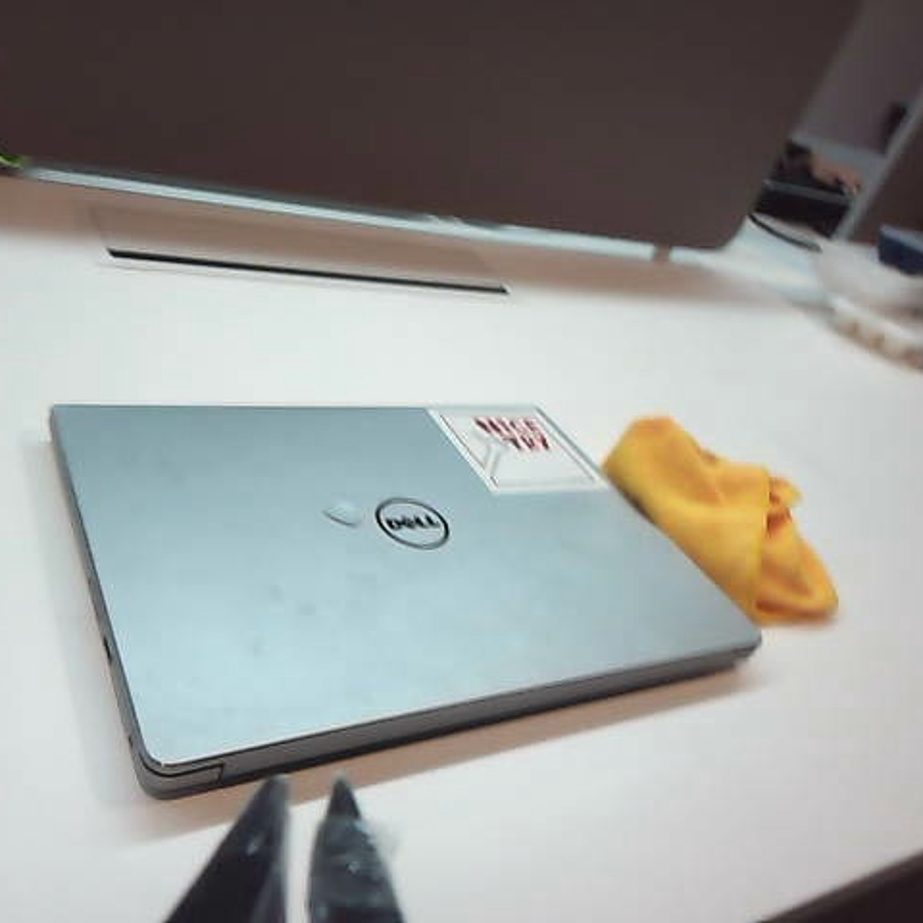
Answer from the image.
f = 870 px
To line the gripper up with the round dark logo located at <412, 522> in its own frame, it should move 0.016 m to the right and 0.168 m down.
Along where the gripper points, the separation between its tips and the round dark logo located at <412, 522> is 0.320 m.
